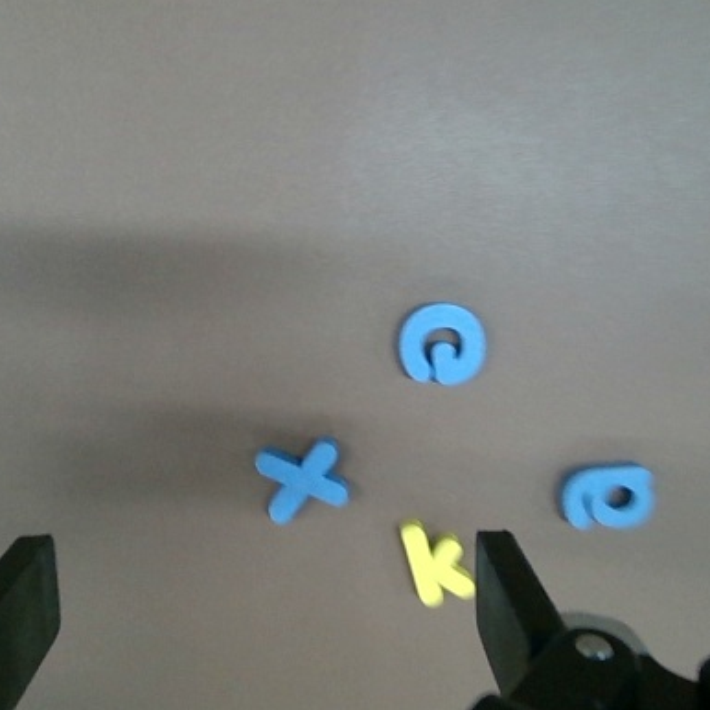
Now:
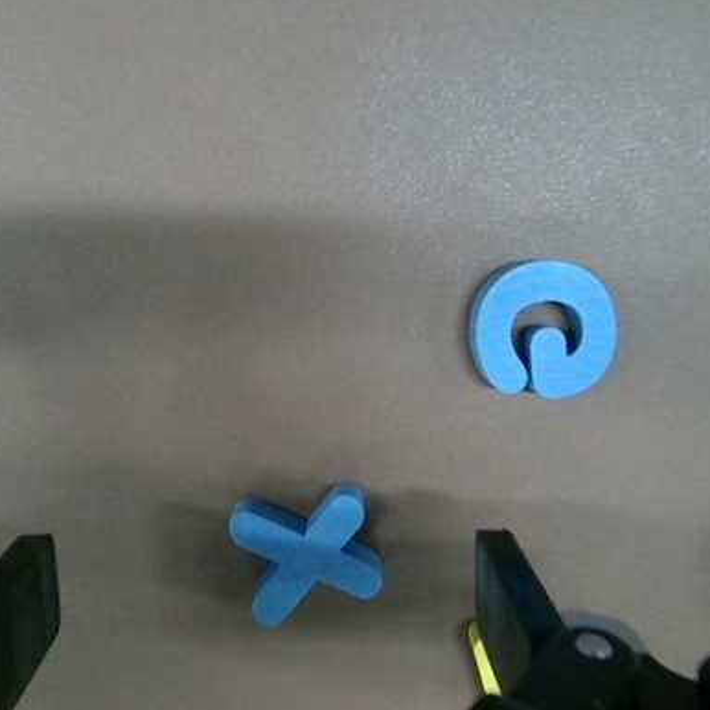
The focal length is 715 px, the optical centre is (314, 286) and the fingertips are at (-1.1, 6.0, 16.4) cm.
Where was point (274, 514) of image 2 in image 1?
[281, 454]
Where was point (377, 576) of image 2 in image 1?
[344, 491]
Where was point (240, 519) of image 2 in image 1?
[260, 458]
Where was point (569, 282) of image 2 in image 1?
[456, 317]
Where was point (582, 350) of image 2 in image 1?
[464, 356]
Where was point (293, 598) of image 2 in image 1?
[294, 506]
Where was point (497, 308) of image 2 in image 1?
[413, 331]
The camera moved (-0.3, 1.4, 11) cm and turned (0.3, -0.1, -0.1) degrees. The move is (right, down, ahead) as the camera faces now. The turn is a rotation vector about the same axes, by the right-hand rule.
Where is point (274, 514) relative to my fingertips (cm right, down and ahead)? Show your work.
In image 1: (281, 454)
Lens distortion: small
With the camera's turn undone = (281, 454) rotated by (-0.3, 0.1, 0.1) degrees = (282, 458)
Disparity in y = 458 - 514 = -56 px
Pixels from centre = 458 - 286 = 172 px
Depth = (focal length * move down - pixels from centre * move ahead) / disparity = (715 * 1.4 - 172 * 11) / (-56) = (1001 - 1892) / (-56) = -891 / (-56) = 15.9 cm
Right of the camera = (x - centre x) * depth / focal length = (274 - 314) * 15.9 / 715 = -0.9 cm
Down from the camera = (y - centre y) * depth / focal length = (514 - 286) * 15.9 / 715 = 5.1 cm
From the fingertips = (right, down, depth) - fingertips = (-0.9, 5.1, 15.9) - (-1.1, 6.0, 16.4) = (0.2, -0.9, -0.5) cm
If I closed now, would that point be between the fingertips? yes
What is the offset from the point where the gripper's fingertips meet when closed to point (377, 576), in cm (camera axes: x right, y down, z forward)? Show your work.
In image 1: (344, 491)
Lens distortion: small
With the camera's turn undone = (344, 491) rotated by (-0.3, 0.1, 0.1) degrees = (345, 495)
Disparity in y = 495 - 576 = -81 px
Pixels from centre = 495 - 286 = 209 px
Depth = (focal length * move down - pixels from centre * move ahead) / disparity = (715 * 1.4 - 209 * 11) / (-81) = (1001 - 2299) / (-81) = -1298 / (-81) = 16.0 cm
Right of the camera = (x - centre x) * depth / focal length = (377 - 314) * 16.0 / 715 = 1.4 cm
Down from the camera = (y - centre y) * depth / focal length = (576 - 286) * 16.0 / 715 = 6.5 cm
From the fingertips = (right, down, depth) - fingertips = (1.4, 6.5, 16.0) - (-1.1, 6.0, 16.4) = (2.5, 0.5, -0.4) cm
If I closed now, would that point be between the fingertips? maybe
